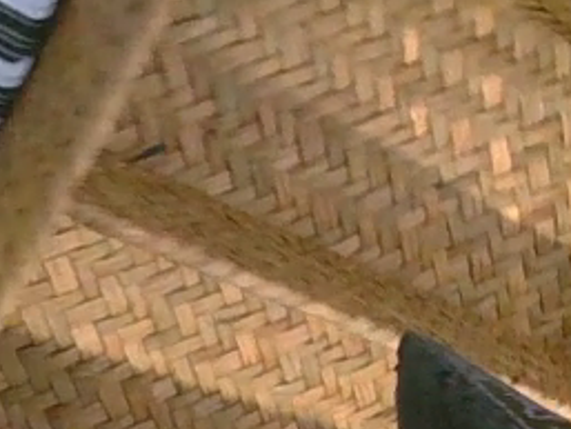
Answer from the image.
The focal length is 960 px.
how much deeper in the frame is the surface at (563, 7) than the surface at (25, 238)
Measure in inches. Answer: 2.9 inches.
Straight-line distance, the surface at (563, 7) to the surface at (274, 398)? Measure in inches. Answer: 5.2 inches.
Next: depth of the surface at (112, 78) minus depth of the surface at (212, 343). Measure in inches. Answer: -4.0 inches.
